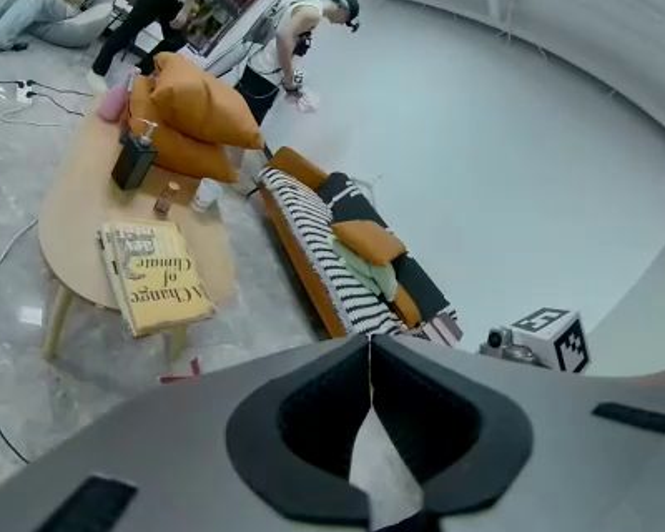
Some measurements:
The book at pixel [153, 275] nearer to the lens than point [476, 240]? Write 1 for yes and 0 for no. 1
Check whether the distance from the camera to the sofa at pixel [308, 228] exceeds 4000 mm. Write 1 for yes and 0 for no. 0
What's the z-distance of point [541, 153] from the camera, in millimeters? It's roughly 1301 mm from the lens.
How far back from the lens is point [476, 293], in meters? 1.535 m or so.
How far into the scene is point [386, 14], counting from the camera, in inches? The depth is 88.4 in.
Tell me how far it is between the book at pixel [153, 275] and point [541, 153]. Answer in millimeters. Looks like 2155 mm.
